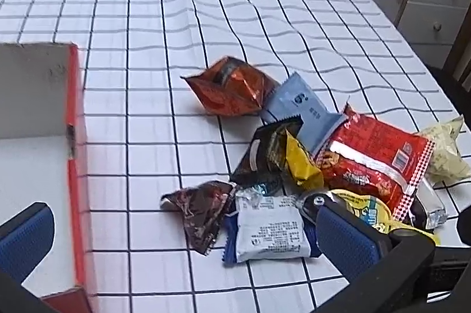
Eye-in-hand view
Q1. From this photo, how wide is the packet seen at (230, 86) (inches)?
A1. approximately 2.5in

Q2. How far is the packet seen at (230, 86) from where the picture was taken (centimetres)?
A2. approximately 40.2cm

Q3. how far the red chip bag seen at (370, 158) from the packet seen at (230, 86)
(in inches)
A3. approximately 5.8in

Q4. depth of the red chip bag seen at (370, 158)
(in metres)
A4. approximately 0.367m

